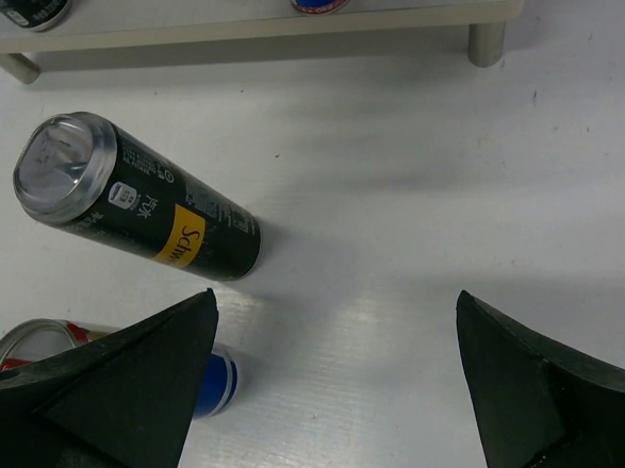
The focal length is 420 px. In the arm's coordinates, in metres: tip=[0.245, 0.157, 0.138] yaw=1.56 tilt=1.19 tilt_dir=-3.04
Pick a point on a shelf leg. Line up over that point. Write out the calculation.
Shelf leg: at (486, 36)
Spot straight below the gripper: (397, 340)
Offset right in the picture ≈ 0.072 m
Offset up in the picture ≈ 0.199 m
Picture right, in the arm's axes = (cos(yaw), sin(yaw)) = (cos(1.56), sin(1.56)) = (0.011, 1.000)
Picture up, in the arm's axes = (-sin(yaw), cos(yaw)) = (-1.000, 0.011)
Move = offset right × picture right + offset up × picture up = 0.072 × (0.011, 1.000) + 0.199 × (-1.000, 0.011) = (-0.198, 0.074) m
New position = tip + move = (0.245, 0.157) + (-0.198, 0.074) = (0.047, 0.231) m
Length of the move = √((-0.198)² + 0.074²) = 0.211 m
Already lined up (within 0.02 m)? 0.211 ≥ 0.02, so no
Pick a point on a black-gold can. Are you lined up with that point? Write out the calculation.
Black-gold can: at (88, 180)
Spot straight below the gripper: (397, 340)
Offset right in the picture ≈ -0.106 m
Offset up in the picture ≈ 0.056 m
Picture right, in the arm's axes = (cos(yaw), sin(yaw)) = (cos(1.56), sin(1.56)) = (0.011, 1.000)
Picture up, in the arm's axes = (-sin(yaw), cos(yaw)) = (-1.000, 0.011)
Move = offset right × picture right + offset up × picture up = -0.106 × (0.011, 1.000) + 0.056 × (-1.000, 0.011) = (-0.057, -0.105) m
New position = tip + move = (0.245, 0.157) + (-0.057, -0.105) = (0.188, 0.052) m
Length of the move = √((-0.057)² + (-0.105)²) = 0.119 m
Lined up (within 0.02 m)? 0.119 ≥ 0.02, so no
